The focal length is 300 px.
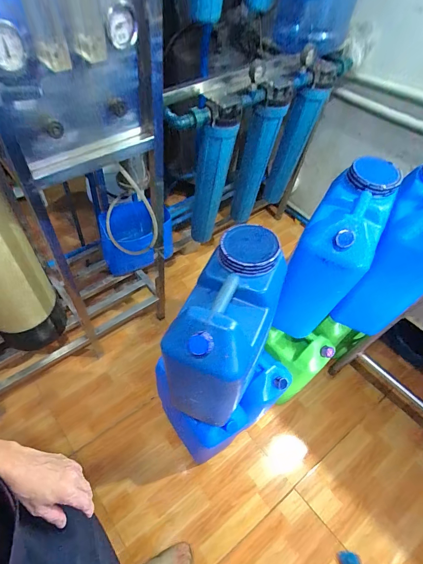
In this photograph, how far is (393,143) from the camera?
1.73 metres

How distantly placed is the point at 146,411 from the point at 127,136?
1.04m

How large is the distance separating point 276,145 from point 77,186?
1326 millimetres

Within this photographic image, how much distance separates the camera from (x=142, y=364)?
53.48 inches

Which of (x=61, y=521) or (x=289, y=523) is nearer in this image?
(x=61, y=521)

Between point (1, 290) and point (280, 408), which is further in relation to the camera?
point (280, 408)

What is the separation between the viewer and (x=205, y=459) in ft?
3.66

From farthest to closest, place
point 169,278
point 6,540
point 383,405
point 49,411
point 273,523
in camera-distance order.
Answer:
1. point 169,278
2. point 383,405
3. point 49,411
4. point 273,523
5. point 6,540

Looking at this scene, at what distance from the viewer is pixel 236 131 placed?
117.7cm

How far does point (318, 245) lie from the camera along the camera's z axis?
0.76m

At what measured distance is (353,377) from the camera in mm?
1467

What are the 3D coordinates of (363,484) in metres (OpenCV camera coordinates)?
(0.604, 0.825, 1.167)

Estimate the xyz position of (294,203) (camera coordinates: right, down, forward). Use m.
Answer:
(0.534, -0.492, 2.238)

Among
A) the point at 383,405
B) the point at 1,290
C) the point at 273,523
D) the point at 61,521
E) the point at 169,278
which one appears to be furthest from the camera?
the point at 169,278

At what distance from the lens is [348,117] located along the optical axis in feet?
5.75

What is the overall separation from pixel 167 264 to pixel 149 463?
3.795 ft

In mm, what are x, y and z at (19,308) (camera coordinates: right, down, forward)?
(-697, 102, 1005)

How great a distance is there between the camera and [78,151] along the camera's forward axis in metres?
0.77

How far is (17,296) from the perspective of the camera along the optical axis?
96.5 centimetres

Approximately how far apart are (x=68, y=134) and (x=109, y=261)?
83.0 centimetres

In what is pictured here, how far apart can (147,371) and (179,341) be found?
2.926ft

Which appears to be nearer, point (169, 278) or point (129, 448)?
point (129, 448)

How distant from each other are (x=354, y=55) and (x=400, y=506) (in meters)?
1.90
